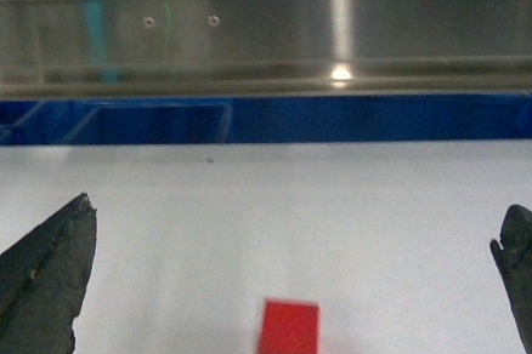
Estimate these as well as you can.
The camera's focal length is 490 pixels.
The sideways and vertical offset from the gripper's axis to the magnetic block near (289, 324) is 0.5 inches right and 7.7 inches down.
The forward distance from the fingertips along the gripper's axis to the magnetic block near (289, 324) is 4.5 inches.
